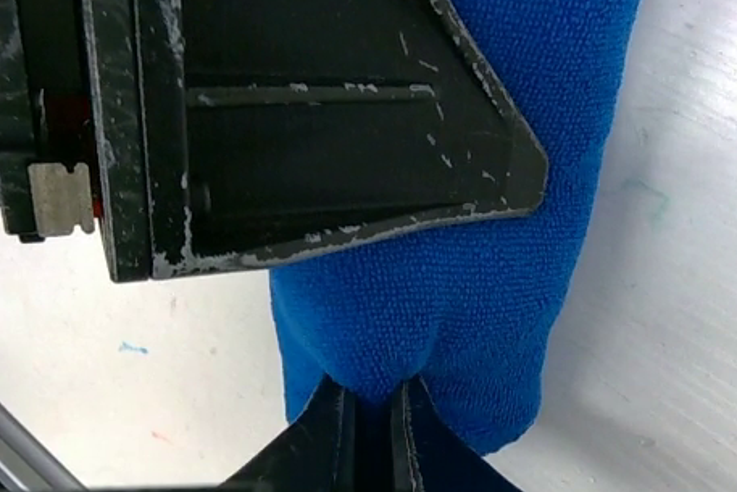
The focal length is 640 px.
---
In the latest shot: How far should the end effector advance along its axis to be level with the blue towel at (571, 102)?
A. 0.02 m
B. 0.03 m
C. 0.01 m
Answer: B.
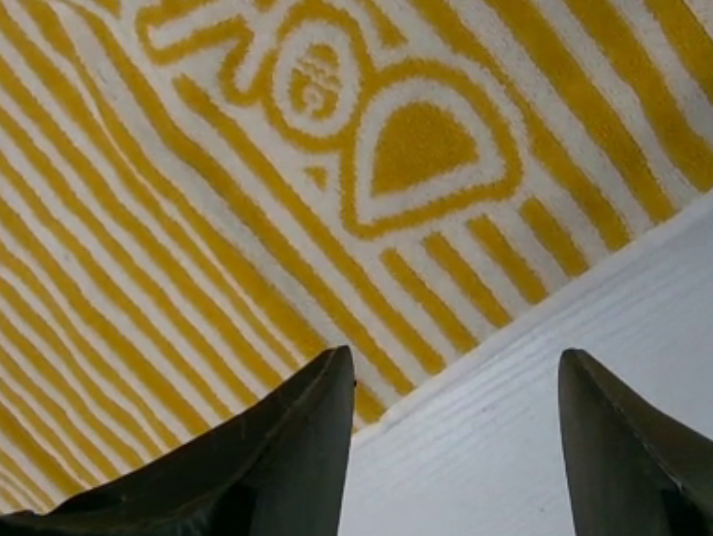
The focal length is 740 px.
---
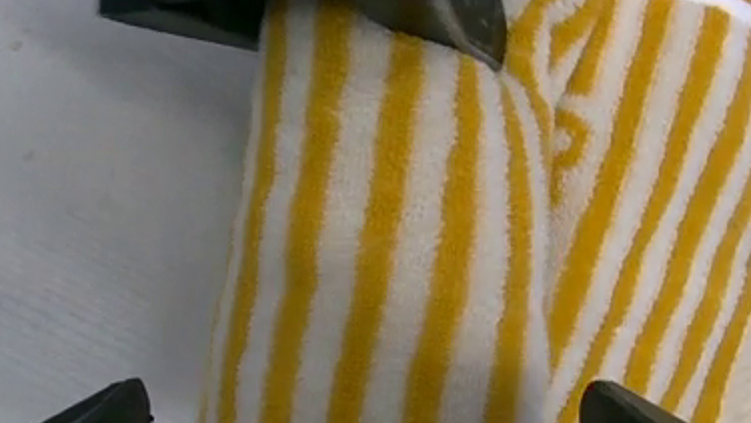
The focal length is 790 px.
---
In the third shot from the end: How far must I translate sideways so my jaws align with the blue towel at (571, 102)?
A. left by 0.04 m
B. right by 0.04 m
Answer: B.
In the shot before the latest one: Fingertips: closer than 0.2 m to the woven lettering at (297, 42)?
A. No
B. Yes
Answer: B.
